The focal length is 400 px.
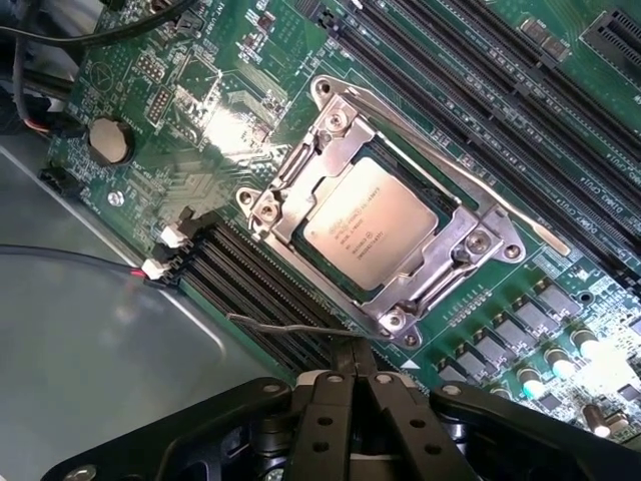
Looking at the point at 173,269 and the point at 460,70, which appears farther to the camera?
the point at 173,269

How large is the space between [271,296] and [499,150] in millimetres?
111

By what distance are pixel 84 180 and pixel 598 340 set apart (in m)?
0.239

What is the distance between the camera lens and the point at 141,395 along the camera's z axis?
152 millimetres

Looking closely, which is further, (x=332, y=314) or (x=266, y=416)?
(x=332, y=314)

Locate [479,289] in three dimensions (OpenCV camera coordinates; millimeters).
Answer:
(64, 18, 158)

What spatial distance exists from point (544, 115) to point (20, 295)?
0.664 feet

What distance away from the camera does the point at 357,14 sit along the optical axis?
0.137 metres

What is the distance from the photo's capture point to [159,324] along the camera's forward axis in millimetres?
181

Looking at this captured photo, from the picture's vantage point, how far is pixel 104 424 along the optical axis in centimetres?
13.8

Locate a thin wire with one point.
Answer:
(281, 329)

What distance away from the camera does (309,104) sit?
15.5 centimetres

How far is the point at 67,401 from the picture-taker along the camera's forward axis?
0.138 metres

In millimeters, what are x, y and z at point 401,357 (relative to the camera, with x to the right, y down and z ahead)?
(37, 50, 177)

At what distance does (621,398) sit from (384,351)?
0.095 meters

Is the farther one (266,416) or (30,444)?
(30,444)

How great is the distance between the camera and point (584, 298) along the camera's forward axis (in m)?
0.148

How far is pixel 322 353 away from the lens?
185 millimetres
